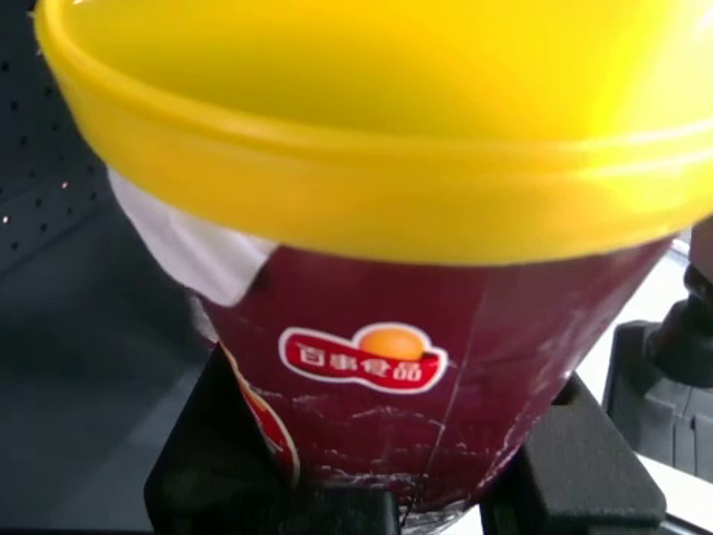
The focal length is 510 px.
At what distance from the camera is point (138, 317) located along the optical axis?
1.112 feet

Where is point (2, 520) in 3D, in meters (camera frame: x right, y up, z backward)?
(-0.169, -0.121, -0.233)

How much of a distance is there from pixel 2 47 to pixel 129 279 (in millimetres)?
159

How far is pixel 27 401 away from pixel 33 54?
0.20 meters

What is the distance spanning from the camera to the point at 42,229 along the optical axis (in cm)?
35.8

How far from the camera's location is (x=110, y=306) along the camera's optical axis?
33.8cm

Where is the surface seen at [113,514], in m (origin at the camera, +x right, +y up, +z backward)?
(-0.122, -0.125, -0.250)

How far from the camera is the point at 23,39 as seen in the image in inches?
11.35

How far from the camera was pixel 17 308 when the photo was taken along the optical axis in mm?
317

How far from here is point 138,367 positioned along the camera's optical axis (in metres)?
0.31

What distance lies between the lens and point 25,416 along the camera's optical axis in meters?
0.27

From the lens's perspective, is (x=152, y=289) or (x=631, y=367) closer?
(x=152, y=289)

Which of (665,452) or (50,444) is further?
(665,452)

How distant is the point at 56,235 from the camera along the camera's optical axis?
1.209 feet

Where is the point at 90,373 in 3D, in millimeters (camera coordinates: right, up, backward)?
(-160, -64, -300)

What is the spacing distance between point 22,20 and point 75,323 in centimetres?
18.1

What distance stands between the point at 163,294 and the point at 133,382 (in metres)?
0.07

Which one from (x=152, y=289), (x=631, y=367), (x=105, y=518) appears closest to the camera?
(x=105, y=518)

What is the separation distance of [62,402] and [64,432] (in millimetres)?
19

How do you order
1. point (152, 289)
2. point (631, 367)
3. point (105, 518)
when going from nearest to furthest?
point (105, 518) < point (152, 289) < point (631, 367)

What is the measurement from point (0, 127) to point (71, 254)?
0.325 ft

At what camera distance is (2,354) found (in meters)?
0.29
